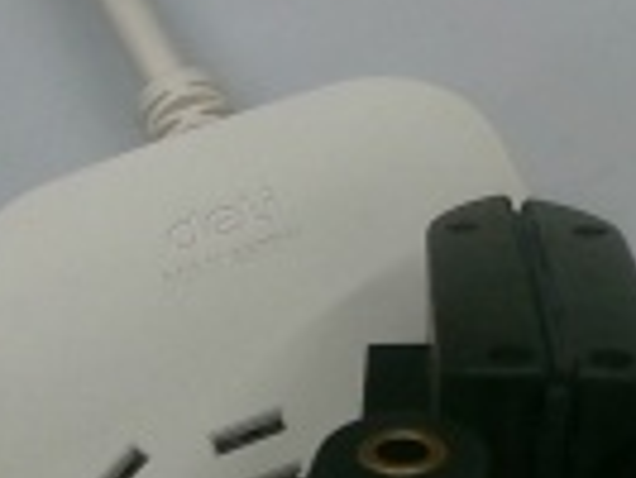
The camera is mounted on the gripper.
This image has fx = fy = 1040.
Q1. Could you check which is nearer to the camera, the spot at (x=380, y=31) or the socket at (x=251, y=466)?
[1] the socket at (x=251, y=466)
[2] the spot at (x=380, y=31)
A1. 1

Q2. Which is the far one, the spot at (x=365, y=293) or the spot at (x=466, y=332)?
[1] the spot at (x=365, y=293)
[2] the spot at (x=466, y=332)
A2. 1

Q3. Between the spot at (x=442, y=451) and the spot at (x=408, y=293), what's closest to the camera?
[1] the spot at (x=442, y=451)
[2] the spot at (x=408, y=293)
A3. 1

